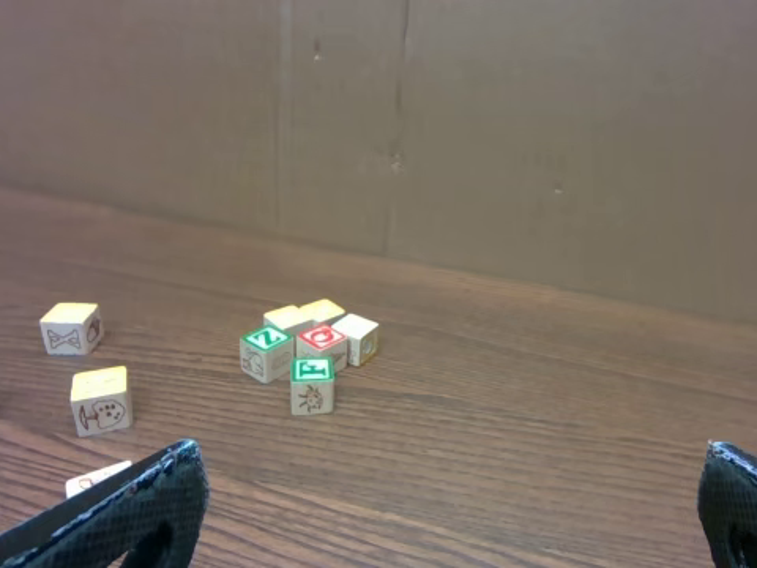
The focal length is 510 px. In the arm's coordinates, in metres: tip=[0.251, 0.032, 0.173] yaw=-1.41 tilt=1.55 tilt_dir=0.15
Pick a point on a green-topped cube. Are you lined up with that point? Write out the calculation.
Green-topped cube: at (313, 381)
Going straight down, the gripper lands: below the image
Error right in the image ≈ -0.080 m
Error up in the image ≈ 0.231 m
Image right, in the arm's axes = (cos(yaw), sin(yaw)) = (cos(-1.41), sin(-1.41)) = (0.160, -0.987)
Image up, in the arm's axes = (-sin(yaw), cos(yaw)) = (0.987, 0.160)
Move = error right · image right + error up · image up = -0.080 · (0.160, -0.987) + 0.231 · (0.987, 0.160) = (0.215, 0.116) m
Target = tip + move = (0.251, 0.032) + (0.215, 0.116) = (0.466, 0.148) m
Length of the move = √(0.215² + 0.116²) = 0.244 m
Lined up (within 0.02 m)? 0.244 ≥ 0.02, so no
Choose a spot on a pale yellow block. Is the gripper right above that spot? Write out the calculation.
Pale yellow block: at (322, 310)
Going straight down, the gripper lands: below the image
Error right in the image ≈ -0.097 m
Error up in the image ≈ 0.334 m
Image right, in the arm's axes = (cos(yaw), sin(yaw)) = (cos(-1.41), sin(-1.41)) = (0.160, -0.987)
Image up, in the arm's axes = (-sin(yaw), cos(yaw)) = (0.987, 0.160)
Move = error right · image right + error up · image up = -0.097 · (0.160, -0.987) + 0.334 · (0.987, 0.160) = (0.314, 0.149) m
Target = tip + move = (0.251, 0.032) + (0.314, 0.149) = (0.565, 0.181) m
Length of the move = √(0.314² + 0.149²) = 0.348 m
Lined up (within 0.02 m)? 0.348 ≥ 0.02, so no
